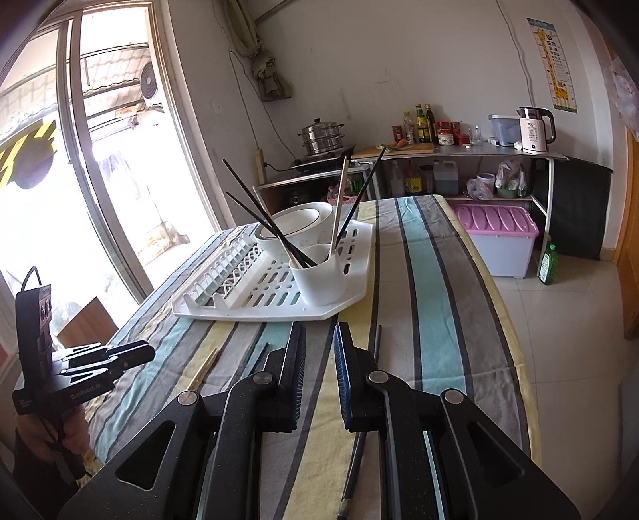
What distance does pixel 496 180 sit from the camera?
3.694 feet

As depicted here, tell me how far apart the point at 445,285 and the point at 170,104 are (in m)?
1.55

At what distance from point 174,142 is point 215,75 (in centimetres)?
48.6

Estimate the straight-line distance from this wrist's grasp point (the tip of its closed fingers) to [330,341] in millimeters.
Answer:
165

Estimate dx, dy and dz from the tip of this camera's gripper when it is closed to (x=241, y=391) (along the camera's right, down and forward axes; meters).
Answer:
(-0.026, 0.003, -0.061)

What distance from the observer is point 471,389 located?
0.580ft

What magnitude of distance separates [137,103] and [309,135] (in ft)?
8.39

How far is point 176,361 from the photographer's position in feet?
1.02

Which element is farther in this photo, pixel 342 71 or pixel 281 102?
pixel 281 102

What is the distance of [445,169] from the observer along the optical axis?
1.25m

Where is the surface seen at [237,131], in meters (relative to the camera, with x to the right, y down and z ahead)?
(-0.493, -0.846, 1.291)

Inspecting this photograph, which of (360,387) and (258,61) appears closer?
(360,387)

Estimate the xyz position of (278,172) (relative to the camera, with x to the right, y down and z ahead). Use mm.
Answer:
(-280, -682, 1648)

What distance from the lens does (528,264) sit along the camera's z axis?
1057 millimetres

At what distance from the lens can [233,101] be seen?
1213mm

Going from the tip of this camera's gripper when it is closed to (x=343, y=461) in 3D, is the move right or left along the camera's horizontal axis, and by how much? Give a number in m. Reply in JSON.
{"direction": "right", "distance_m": 0.021}

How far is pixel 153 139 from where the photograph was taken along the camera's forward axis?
2220 mm

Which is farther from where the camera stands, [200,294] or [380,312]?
[200,294]

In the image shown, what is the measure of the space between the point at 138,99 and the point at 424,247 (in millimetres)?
3500

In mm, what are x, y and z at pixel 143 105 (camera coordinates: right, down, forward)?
(-2169, -2032, 1967)

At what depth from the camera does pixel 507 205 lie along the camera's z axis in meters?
1.15

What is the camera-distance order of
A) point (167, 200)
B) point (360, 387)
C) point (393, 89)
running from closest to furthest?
point (360, 387), point (393, 89), point (167, 200)

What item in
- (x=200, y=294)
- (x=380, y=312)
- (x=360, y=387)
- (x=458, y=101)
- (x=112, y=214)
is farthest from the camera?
(x=458, y=101)

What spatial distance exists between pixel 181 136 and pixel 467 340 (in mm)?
1514

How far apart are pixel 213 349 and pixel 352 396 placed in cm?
30.9

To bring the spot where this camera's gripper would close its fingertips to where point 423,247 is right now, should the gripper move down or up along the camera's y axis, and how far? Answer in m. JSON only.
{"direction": "up", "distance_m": 0.073}

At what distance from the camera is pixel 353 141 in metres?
1.52
